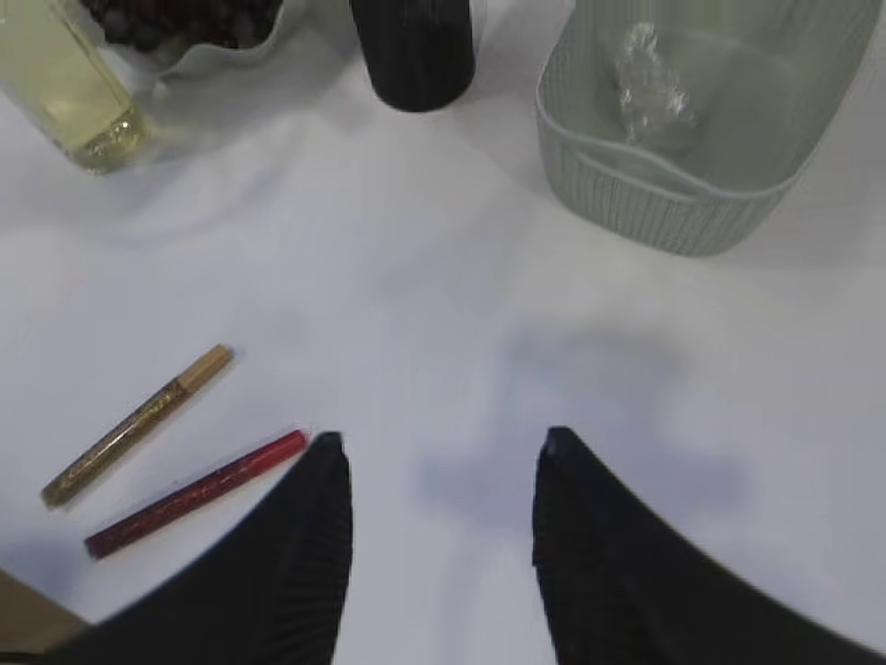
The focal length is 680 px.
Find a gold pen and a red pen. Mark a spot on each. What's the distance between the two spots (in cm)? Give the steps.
Gold pen: pixel (118, 442), depth ~ 40.8 cm
Red pen: pixel (236, 474), depth ~ 39.0 cm
Offset in the image plane ~ 7.7 cm
Depth offset = 40.8 - 39.0 = 1.8 cm
Total distance = sqrt(offset in the image plane**2 + depth offset**2) = sqrt(7.7**2 + 1.8**2) = 7.9 cm
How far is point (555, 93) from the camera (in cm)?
41.0
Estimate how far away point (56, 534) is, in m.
0.396
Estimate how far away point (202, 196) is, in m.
0.491
